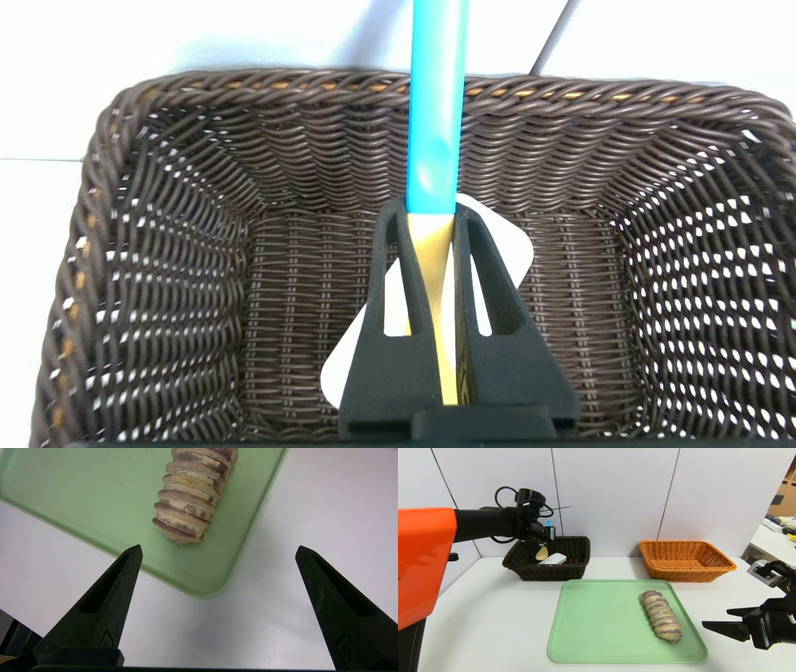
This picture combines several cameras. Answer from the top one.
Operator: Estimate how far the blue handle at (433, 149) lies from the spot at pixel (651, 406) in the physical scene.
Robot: 0.214m
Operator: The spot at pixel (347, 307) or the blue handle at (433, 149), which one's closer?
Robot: The blue handle at (433, 149)
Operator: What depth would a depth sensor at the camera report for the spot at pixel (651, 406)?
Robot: 0.226m
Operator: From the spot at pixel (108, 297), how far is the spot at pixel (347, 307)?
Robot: 0.123m
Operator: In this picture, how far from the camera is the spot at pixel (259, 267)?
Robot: 0.250m
